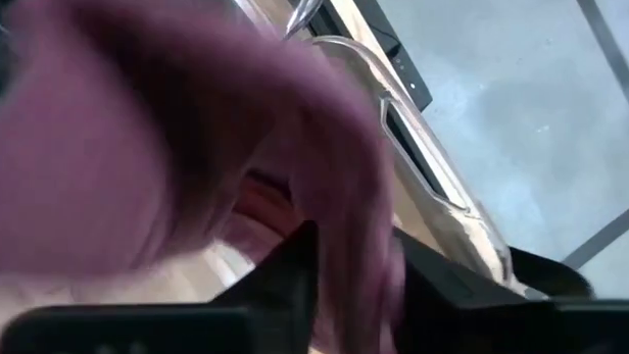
> Let me know the depth of the surface at (x=369, y=345). [millimetres]
Maybe 81 millimetres.
> What's the distance from my viewpoint to the surface at (x=455, y=311)? [millimetres]
Somewhere near 55 millimetres.
> distance camera the surface at (x=578, y=321)
[millimetres]
35 millimetres.
> What's the depth to the surface at (x=492, y=80)? [millimetres]
Around 1214 millimetres.
> What's the depth of the surface at (x=535, y=267) in this frame? [millimetres]
About 303 millimetres.
